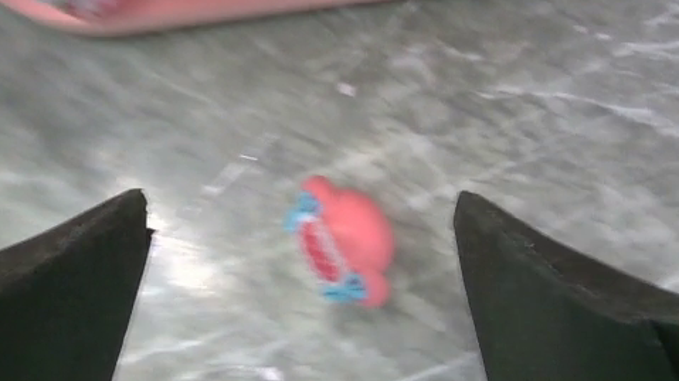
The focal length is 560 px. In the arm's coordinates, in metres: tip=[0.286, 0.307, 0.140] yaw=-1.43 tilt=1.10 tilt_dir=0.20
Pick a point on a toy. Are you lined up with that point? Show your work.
Toy: pixel (342, 230)
Spot straight below the gripper: (331, 222)
Offset right in the picture: about 0.004 m
Offset up in the picture: about -0.004 m
Picture right, in the arm's axes = (cos(yaw), sin(yaw)) = (cos(-1.43), sin(-1.43)) = (0.140, -0.990)
Picture up, in the arm's axes = (-sin(yaw), cos(yaw)) = (0.990, 0.140)
Move = offset right * picture right + offset up * picture up = 0.004 * (0.140, -0.990) + (-0.004) * (0.990, 0.140) = (-0.003, -0.005) m
New position = tip + move = (0.286, 0.307) + (-0.003, -0.005) = (0.283, 0.302) m
Length of the move = sqrt((-0.003)^2 + (-0.005)^2) = 0.006 m
Lined up (within 0.02 m)? 0.006 < 0.02, so yes
